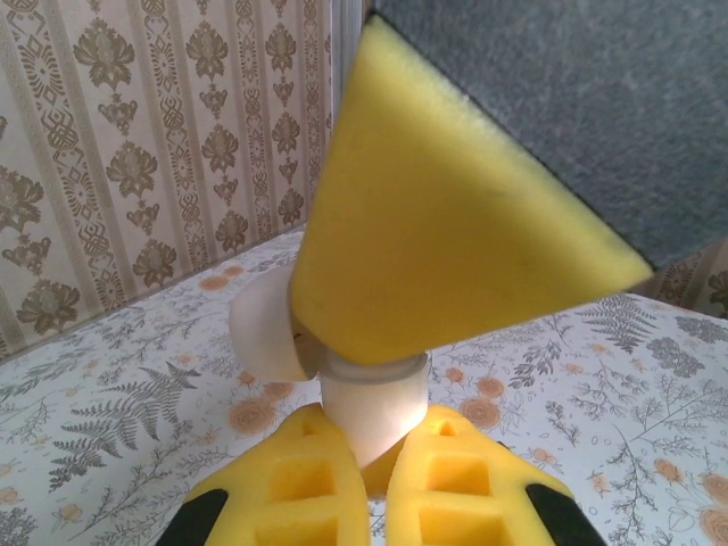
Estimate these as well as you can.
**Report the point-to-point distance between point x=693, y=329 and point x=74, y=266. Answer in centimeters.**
Straight line: 78.7 centimeters.

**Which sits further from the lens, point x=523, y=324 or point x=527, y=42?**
It's point x=523, y=324.

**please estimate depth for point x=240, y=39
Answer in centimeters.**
64.5 centimeters from the camera.

